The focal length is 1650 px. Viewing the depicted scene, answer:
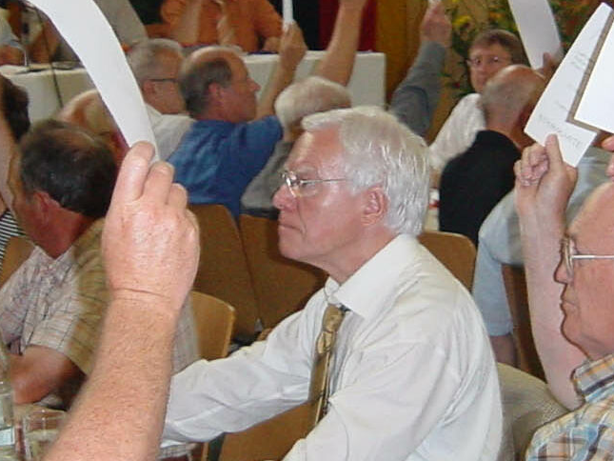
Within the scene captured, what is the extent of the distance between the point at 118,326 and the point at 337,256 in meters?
1.49

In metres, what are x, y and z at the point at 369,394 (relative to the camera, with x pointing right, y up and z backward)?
(0.10, -0.26, -2.65)

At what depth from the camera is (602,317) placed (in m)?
2.43

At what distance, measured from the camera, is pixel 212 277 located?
18.7 feet

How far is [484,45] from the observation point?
665 cm

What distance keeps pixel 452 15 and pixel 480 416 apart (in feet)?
23.0

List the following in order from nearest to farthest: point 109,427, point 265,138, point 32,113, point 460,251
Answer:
point 109,427, point 460,251, point 265,138, point 32,113

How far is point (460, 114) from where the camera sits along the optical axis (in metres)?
6.57

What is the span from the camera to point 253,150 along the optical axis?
578 cm

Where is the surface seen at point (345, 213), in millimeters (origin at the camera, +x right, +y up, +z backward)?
(68, 30, -2924)

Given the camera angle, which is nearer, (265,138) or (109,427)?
(109,427)

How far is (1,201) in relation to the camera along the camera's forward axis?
15.9ft

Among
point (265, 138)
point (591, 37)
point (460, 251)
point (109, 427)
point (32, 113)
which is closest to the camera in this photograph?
point (109, 427)

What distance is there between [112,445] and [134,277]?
0.16m

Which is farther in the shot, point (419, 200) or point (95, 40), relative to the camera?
point (419, 200)

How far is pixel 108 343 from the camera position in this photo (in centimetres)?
148

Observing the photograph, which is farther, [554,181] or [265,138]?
[265,138]

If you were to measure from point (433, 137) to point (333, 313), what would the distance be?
255 inches

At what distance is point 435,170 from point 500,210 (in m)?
1.78

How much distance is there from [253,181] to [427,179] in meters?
2.73

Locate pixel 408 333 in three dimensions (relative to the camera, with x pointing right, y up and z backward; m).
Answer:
(0.17, -0.17, -2.70)

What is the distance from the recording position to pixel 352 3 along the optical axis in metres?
6.23

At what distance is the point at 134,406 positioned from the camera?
4.74 ft
